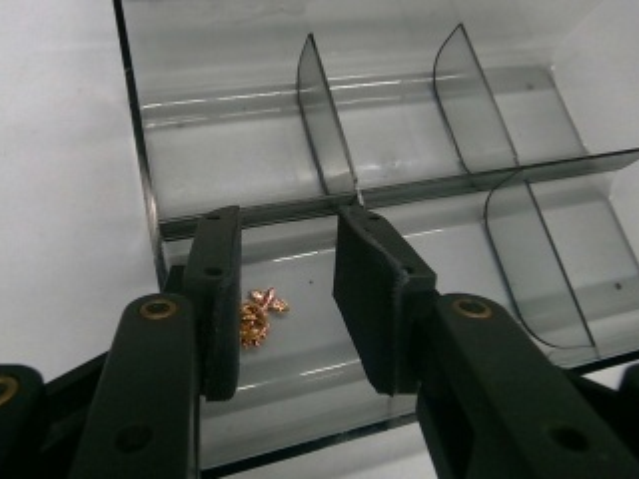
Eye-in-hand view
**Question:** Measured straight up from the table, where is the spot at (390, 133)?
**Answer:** Approx. 0 millimeters

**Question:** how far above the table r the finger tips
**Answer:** Approx. 32 millimeters

